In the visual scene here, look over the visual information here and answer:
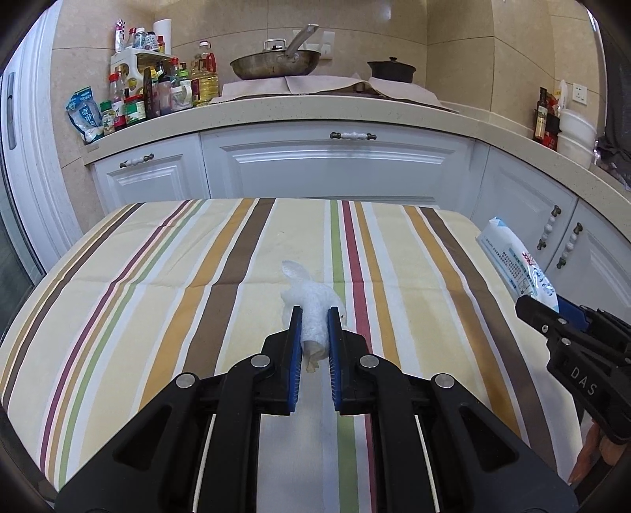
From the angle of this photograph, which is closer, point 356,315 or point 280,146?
point 356,315

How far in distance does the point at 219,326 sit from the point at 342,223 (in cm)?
22.4

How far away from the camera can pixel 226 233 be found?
0.33 metres

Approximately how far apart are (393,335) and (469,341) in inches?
3.06

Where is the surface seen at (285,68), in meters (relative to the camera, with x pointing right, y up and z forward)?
(-0.095, 0.574, 0.584)

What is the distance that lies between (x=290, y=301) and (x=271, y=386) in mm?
65

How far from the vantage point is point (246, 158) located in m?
0.57

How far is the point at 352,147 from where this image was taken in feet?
1.93

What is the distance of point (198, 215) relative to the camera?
1.243 ft

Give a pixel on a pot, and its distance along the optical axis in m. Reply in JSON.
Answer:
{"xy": [391, 71], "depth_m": 0.658}

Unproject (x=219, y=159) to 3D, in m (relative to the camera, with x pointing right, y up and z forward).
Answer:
(-0.253, 0.248, 0.564)

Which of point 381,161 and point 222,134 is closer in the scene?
point 222,134

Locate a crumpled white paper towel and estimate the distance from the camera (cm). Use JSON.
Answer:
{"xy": [312, 308], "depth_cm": 12.2}

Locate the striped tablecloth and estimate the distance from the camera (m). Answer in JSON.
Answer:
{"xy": [158, 276], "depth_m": 0.254}

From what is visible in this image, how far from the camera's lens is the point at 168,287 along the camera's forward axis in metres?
0.24

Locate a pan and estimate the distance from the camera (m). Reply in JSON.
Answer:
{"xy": [276, 63], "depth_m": 0.563}

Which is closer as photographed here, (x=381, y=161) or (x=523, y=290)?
(x=523, y=290)

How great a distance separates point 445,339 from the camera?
19.1 centimetres

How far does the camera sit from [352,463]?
114 millimetres

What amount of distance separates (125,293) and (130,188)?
0.51 meters

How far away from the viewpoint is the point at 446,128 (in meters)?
0.55
